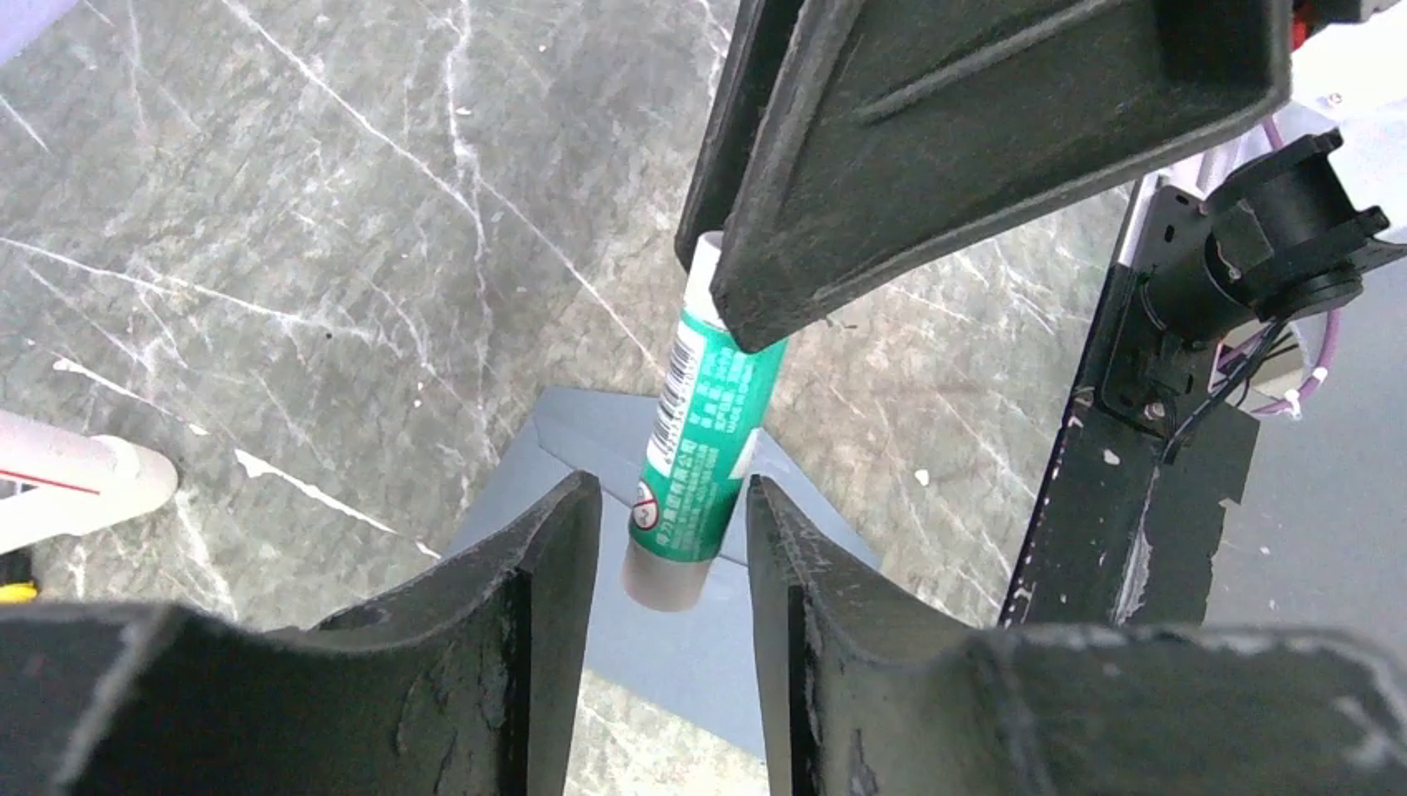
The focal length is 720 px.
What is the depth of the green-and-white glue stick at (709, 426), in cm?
12.1
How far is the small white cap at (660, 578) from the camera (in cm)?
14.0
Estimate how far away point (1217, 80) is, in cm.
9.6
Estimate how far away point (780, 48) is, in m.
0.114
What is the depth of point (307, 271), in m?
0.433
